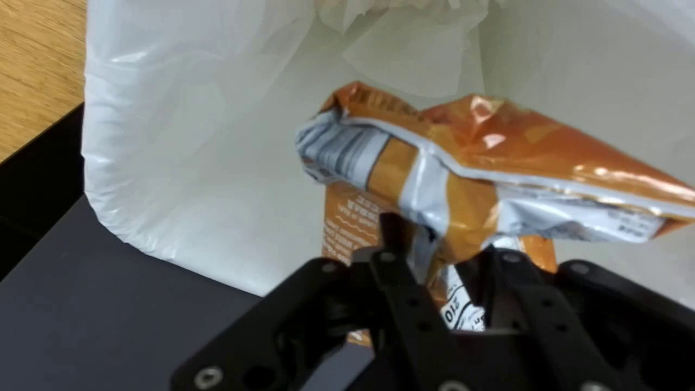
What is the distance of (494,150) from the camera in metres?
0.116

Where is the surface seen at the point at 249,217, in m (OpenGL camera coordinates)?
(-0.077, -0.015, -0.305)

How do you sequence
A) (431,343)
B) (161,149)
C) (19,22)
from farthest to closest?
(19,22)
(161,149)
(431,343)

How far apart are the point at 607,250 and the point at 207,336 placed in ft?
0.987

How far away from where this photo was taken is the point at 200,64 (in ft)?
0.816

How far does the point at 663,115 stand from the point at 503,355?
0.989ft

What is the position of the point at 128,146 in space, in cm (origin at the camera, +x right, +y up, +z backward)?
(-12.3, 2.8, -22.1)

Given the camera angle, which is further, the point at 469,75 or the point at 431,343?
the point at 469,75

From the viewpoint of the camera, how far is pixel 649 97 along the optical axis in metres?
0.308

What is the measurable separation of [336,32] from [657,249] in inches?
16.80

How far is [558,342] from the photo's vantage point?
3.20 inches

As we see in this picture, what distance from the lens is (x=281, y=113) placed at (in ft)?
1.278

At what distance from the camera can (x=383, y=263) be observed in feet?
0.405

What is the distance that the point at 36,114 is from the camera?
37.40 inches

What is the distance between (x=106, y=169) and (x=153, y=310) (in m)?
0.093

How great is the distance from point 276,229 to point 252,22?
0.155 meters

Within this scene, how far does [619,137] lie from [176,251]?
35.8cm

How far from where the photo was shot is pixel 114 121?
20.1 cm

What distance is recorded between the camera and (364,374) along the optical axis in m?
0.083

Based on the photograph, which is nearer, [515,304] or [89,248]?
[515,304]

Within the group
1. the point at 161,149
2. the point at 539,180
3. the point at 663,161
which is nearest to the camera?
the point at 539,180

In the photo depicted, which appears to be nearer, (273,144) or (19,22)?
(273,144)

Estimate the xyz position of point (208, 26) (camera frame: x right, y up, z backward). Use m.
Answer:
(-0.084, 0.101, -0.236)
